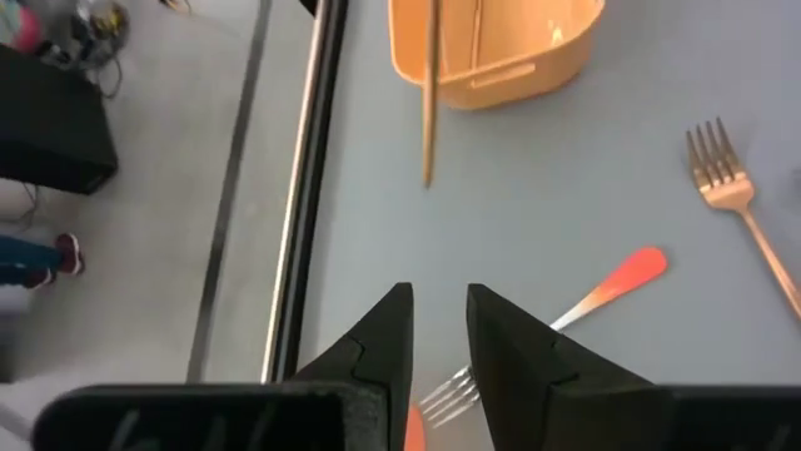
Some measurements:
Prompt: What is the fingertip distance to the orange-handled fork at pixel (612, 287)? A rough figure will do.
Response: The gap from the gripper tips to the orange-handled fork at pixel (612, 287) is around 22 centimetres.

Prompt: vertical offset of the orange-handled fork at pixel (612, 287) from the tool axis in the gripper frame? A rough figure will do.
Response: The up/down offset of the orange-handled fork at pixel (612, 287) from the tool axis, in the gripper's frame, is 8 centimetres down.

